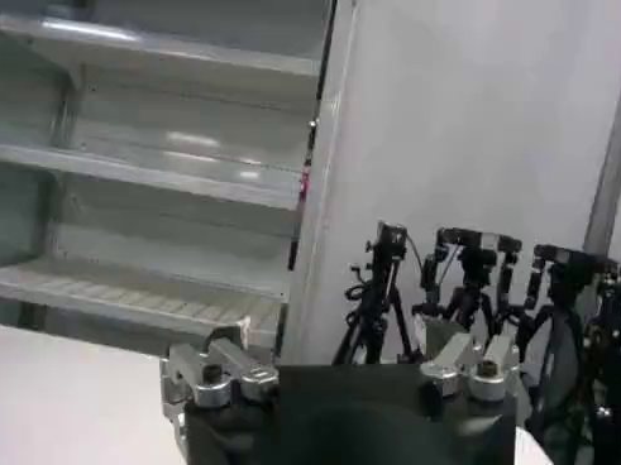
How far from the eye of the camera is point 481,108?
1.531 m

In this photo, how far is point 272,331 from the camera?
3.702ft

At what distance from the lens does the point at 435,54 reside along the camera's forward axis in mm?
1521

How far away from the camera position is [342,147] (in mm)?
1555

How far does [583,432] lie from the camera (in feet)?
3.652

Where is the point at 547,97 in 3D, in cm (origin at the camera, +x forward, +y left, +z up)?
(151.1, -87.3, 49.6)

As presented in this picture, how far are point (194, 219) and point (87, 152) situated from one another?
45.3 centimetres

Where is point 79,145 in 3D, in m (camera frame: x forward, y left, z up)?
(1.517, 0.821, 0.307)

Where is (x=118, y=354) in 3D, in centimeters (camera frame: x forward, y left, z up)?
(70.8, 32.2, -20.5)

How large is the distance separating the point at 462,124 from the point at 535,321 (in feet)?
2.448

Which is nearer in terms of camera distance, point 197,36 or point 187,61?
point 187,61

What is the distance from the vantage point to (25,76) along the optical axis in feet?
4.306

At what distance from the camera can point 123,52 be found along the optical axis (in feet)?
3.883

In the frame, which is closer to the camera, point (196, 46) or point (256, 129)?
point (196, 46)

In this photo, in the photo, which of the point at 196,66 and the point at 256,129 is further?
the point at 256,129

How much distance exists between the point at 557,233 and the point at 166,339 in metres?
1.514

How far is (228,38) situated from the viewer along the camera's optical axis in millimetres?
1476

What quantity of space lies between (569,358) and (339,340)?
75.6 centimetres

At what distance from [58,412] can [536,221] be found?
1.599 meters

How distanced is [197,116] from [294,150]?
1.169 ft

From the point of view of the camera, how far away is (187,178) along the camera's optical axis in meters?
1.086
